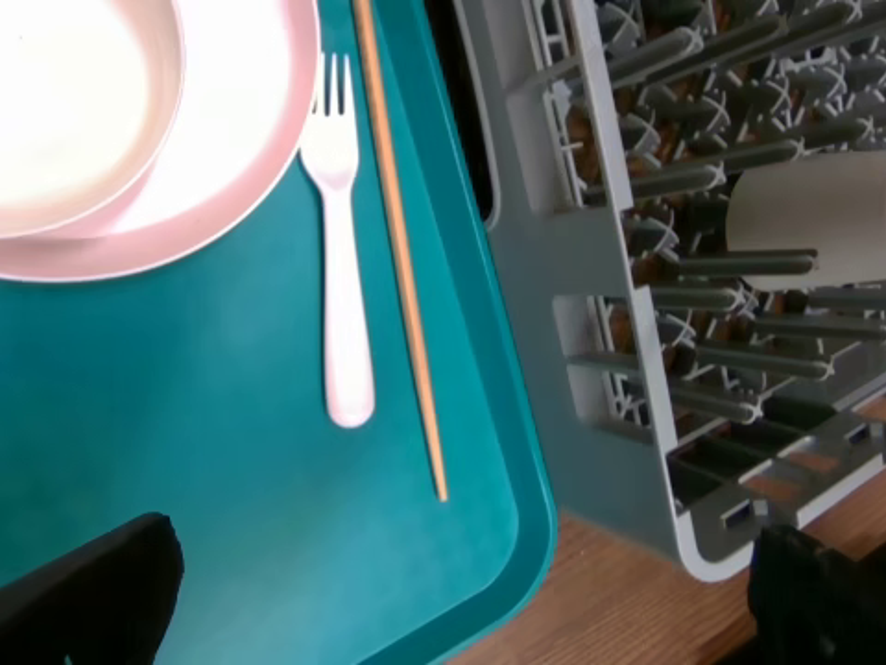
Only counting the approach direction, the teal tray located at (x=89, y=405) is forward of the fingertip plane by 12 cm.
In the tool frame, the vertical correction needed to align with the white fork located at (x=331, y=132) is 4 cm up.
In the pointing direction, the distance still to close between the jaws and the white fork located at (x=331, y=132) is 20 cm.
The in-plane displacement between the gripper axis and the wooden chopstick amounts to 4 cm to the left and 8 cm up.
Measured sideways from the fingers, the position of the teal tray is 15 cm to the left.
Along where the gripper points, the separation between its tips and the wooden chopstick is 22 cm.
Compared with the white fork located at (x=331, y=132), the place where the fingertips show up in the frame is lower.
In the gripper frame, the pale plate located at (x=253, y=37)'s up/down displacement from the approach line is 7 cm up.
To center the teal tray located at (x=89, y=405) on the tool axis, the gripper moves 15 cm to the left and 5 cm down.
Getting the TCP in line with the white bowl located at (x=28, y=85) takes 16 cm to the left and 6 cm up.
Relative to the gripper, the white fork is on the left.
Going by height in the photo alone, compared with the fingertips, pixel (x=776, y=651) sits lower.
